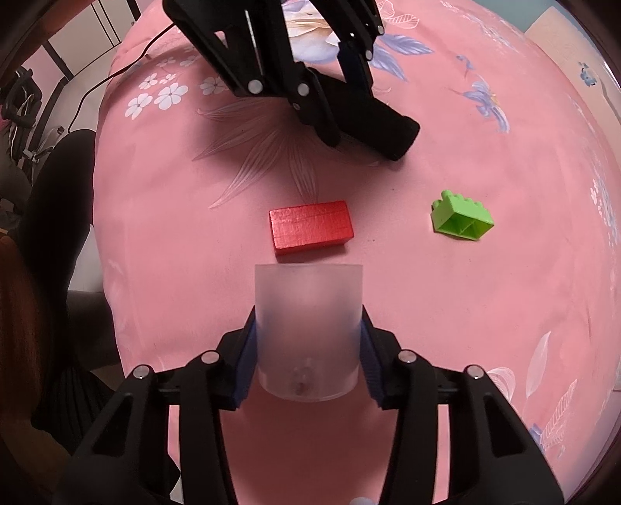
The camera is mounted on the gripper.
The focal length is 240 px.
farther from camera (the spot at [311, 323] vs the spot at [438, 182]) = The spot at [438, 182]
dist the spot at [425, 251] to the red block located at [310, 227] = 7.6 centimeters
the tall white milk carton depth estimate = Not in frame
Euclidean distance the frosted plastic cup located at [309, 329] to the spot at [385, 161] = 12.1 centimeters
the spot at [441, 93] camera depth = 16.3 centimeters
